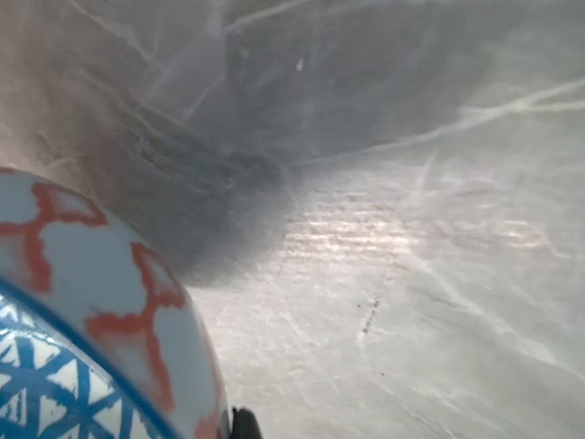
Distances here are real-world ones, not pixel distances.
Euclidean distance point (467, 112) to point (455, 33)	1.8cm
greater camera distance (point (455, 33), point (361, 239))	Point (361, 239)
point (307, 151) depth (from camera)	12.3cm
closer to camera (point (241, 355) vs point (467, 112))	Point (467, 112)
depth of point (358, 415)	16.8cm
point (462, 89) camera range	11.0cm
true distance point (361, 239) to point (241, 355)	6.4cm
